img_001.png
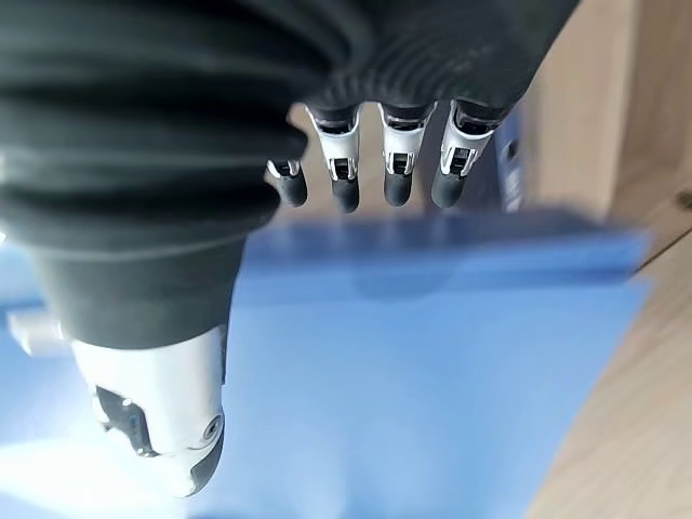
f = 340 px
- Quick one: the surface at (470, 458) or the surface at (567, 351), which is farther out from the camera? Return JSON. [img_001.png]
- {"result": "surface at (470, 458)"}
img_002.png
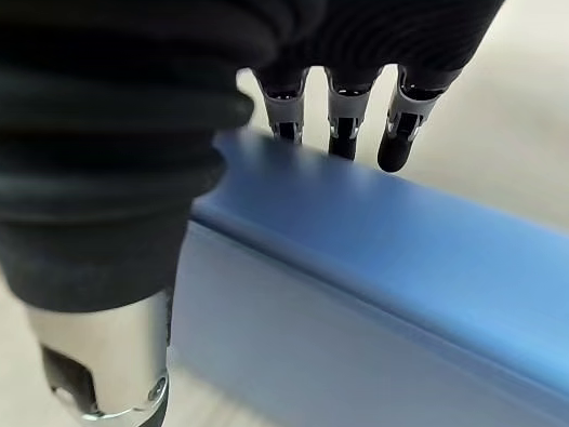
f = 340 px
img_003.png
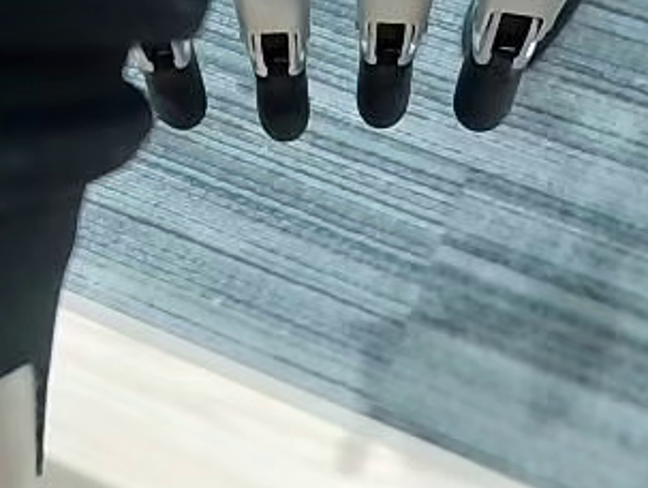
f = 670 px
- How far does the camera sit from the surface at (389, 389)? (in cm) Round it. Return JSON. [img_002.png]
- {"result_cm": 14}
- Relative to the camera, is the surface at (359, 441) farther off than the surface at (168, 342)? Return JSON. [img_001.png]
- {"result": true}
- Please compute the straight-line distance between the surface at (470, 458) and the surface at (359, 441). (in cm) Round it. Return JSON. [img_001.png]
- {"result_cm": 6}
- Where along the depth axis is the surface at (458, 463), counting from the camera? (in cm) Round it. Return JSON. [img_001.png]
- {"result_cm": 19}
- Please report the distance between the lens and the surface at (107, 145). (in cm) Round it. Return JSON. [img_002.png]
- {"result_cm": 6}
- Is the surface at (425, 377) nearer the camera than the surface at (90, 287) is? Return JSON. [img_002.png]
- {"result": false}
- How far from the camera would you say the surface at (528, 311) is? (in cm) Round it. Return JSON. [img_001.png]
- {"result_cm": 11}
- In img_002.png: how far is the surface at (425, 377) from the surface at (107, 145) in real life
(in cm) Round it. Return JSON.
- {"result_cm": 12}
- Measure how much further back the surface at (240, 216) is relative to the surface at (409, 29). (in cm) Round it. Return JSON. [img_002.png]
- {"result_cm": 3}
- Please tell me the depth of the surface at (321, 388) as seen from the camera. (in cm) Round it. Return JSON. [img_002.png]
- {"result_cm": 16}
